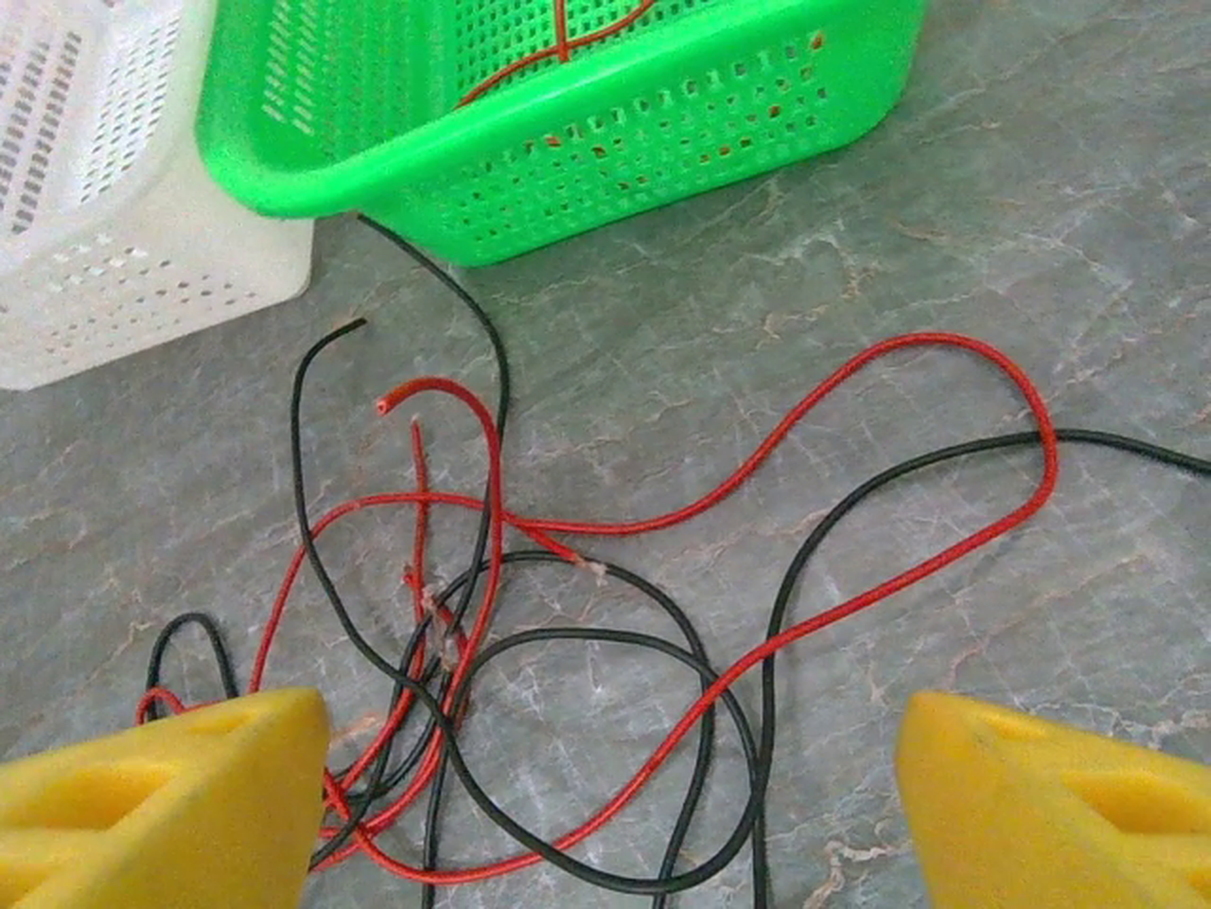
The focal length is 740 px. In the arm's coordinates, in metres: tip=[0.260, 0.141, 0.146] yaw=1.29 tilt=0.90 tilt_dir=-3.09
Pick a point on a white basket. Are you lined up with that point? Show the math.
White basket: pixel (127, 254)
Spot straight below the gripper: (796, 736)
Gap right in the picture: about -0.208 m
Gap up in the picture: about 0.163 m
Picture right, in the arm's axes = (cos(yaw), sin(yaw)) = (cos(1.29), sin(1.29)) = (0.277, 0.961)
Picture up, in the arm's axes = (-sin(yaw), cos(yaw)) = (-0.961, 0.277)
Move = gap right * picture right + gap up * picture up = -0.208 * (0.277, 0.961) + 0.163 * (-0.961, 0.277) = (-0.214, -0.155) m
Goal = tip + move = (0.260, 0.141) + (-0.214, -0.155) = (0.046, -0.014) m
Length of the move = sqrt((-0.214)^2 + (-0.155)^2) = 0.264 m
Lined up (within 0.02 m)? 0.264 >= 0.02, so no
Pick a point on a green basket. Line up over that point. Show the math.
Green basket: pixel (330, 114)
Spot straight below the gripper: (796, 736)
Gap right in the picture: about -0.147 m
Gap up in the picture: about 0.227 m
Picture right, in the arm's axes = (cos(yaw), sin(yaw)) = (cos(1.29), sin(1.29)) = (0.277, 0.961)
Picture up, in the arm's axes = (-sin(yaw), cos(yaw)) = (-0.961, 0.277)
Move = gap right * picture right + gap up * picture up = -0.147 * (0.277, 0.961) + 0.227 * (-0.961, 0.277) = (-0.259, -0.078) m
Goal = tip + move = (0.260, 0.141) + (-0.259, -0.078) = (0.001, 0.063) m
Length of the move = sqrt((-0.259)^2 + (-0.078)^2) = 0.270 m
Lined up to begin with (within 0.02 m)? 0.270 >= 0.02, so no
